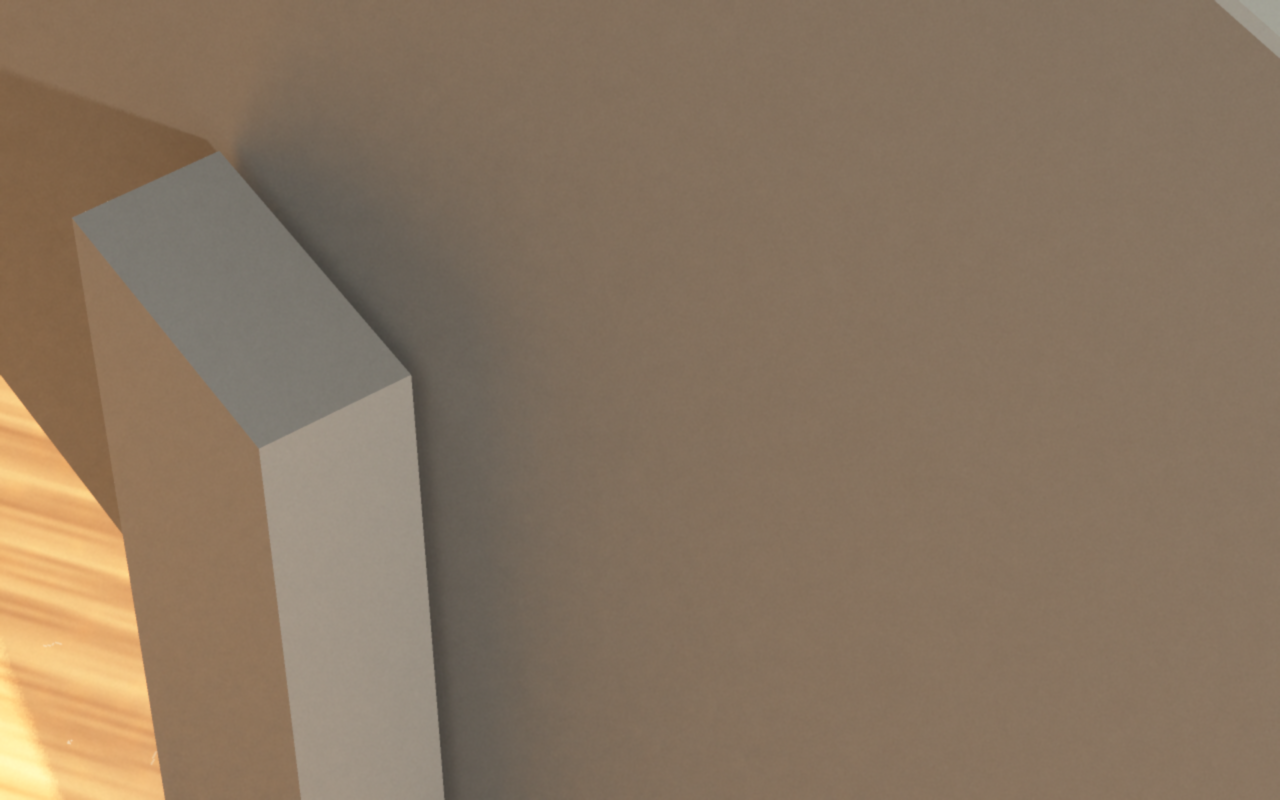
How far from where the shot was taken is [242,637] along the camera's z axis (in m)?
0.640

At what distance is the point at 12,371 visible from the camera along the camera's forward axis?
0.800 m

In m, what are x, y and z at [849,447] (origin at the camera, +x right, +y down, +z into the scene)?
(0.024, 0.005, 0.484)

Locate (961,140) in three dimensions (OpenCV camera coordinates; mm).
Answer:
(33, -26, 428)

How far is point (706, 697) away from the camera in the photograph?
1.830 ft

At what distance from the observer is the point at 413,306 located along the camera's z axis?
1.937 feet

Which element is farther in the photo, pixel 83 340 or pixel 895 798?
pixel 83 340

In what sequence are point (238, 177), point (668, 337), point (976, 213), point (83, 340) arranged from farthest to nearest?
point (83, 340), point (238, 177), point (668, 337), point (976, 213)

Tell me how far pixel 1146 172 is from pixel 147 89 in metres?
0.284

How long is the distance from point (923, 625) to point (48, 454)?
50.6cm

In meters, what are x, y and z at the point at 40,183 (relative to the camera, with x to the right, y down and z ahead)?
(-0.104, -0.037, 0.727)

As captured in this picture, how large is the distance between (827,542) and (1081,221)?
9.7 cm

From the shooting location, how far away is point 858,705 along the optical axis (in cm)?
51.4

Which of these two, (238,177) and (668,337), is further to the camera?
(238,177)

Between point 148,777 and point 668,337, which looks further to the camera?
point 148,777

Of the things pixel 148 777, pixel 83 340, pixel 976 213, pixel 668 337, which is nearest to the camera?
pixel 976 213

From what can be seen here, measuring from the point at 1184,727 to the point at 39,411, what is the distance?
39.4cm

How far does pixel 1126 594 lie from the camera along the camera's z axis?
44.0 cm

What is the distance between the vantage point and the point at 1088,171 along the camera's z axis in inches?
16.06

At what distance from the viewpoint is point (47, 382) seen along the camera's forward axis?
78.1 centimetres

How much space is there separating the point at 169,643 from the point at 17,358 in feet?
0.426

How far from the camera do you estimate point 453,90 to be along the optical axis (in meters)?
0.542

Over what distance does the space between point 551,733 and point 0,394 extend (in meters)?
0.386
